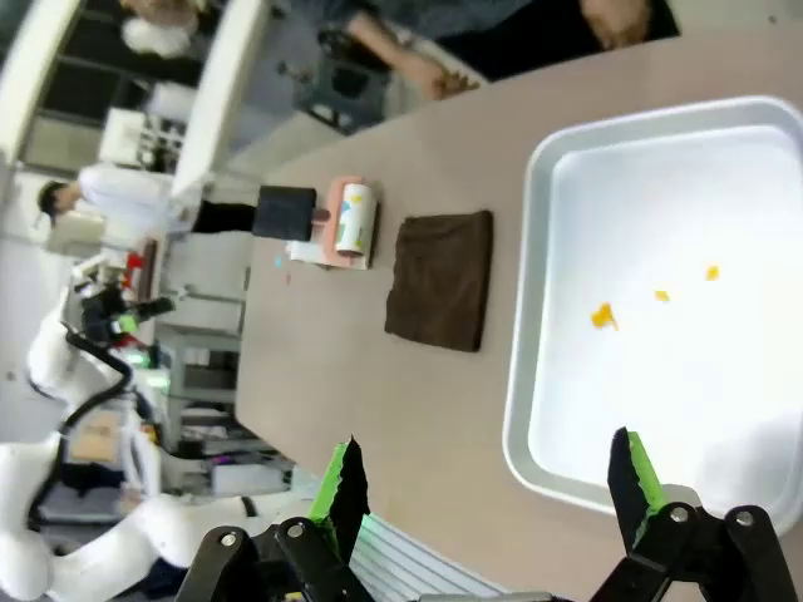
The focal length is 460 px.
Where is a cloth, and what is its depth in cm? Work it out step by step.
Position in the image: (441, 280)
Edges: (431, 344), (448, 215)
Size in the image = √((448 - 431)² + (344 - 215)²) = 130 px
True size ≈ 16.0 cm
Depth = focal length × true size / size in the image = 460 × 16.0 / 130 = 56.6 cm
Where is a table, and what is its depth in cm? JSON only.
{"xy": [378, 375], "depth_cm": 62.9}
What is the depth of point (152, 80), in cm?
536.3
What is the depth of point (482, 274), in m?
0.50
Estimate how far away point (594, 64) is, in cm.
41.5
